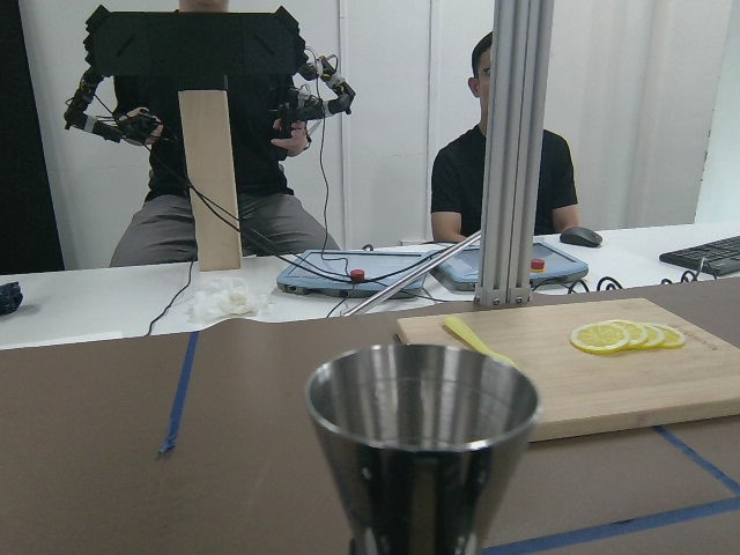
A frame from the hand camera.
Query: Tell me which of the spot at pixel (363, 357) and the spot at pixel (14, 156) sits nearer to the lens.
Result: spot at pixel (363, 357)
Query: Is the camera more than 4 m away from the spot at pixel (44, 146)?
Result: No.
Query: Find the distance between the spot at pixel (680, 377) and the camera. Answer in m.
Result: 0.50
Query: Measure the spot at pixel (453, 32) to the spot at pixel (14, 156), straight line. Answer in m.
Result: 1.92
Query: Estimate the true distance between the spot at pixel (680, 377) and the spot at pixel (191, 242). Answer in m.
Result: 1.22
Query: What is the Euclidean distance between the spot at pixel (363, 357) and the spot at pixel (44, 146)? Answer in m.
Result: 2.51
